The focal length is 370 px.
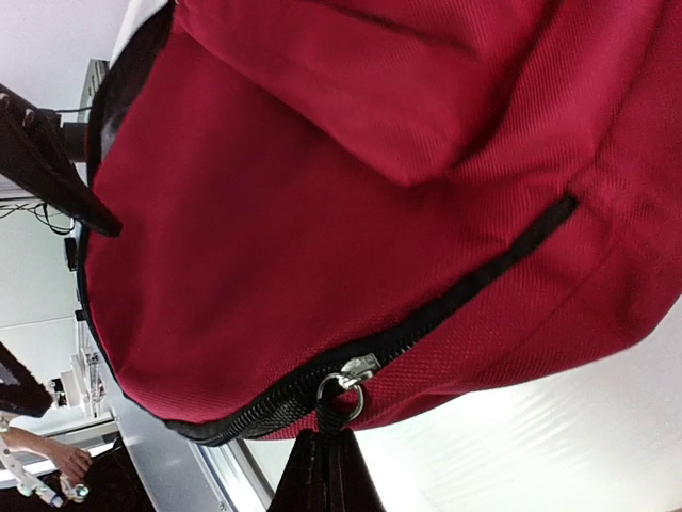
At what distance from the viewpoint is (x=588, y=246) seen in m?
0.08

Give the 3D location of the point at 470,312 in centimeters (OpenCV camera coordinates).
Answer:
(3.5, 1.4, 9.0)

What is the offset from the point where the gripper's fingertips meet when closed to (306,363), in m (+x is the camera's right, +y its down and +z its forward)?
(-0.010, -0.022, 0.005)

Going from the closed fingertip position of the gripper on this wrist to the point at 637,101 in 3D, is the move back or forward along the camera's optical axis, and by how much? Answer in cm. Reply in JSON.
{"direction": "back", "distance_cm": 2.2}

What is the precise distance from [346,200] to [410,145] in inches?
1.37

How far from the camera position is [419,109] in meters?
0.10

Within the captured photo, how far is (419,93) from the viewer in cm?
9.6

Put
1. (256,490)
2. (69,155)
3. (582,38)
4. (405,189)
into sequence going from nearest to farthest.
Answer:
(582,38) → (405,189) → (256,490) → (69,155)

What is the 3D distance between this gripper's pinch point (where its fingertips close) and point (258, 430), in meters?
0.03

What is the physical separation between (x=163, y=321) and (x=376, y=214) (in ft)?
0.36

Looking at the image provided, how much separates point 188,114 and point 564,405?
9.05 inches

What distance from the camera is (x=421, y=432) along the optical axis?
6.03 inches

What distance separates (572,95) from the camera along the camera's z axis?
0.08m

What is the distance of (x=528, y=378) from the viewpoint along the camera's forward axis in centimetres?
8.3

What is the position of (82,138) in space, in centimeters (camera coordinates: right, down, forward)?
(-36.4, -17.2, 42.9)

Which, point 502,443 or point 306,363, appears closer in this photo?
point 306,363

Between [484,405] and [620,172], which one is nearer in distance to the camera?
[620,172]

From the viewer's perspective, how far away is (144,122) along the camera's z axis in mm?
201

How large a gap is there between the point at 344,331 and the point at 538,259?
57 millimetres

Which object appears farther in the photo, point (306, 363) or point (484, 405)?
point (484, 405)

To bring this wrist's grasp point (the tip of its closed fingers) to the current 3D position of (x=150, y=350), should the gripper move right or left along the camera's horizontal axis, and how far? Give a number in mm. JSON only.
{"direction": "left", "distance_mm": 87}

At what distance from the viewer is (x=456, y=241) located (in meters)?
0.10

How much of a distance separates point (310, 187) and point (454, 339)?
0.08 meters

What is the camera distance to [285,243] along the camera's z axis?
0.459 feet

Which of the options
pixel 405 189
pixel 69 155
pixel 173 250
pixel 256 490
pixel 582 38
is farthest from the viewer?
pixel 69 155

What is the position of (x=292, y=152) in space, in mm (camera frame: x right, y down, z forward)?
(-17, -45, 152)

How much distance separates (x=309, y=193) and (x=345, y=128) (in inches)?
1.26
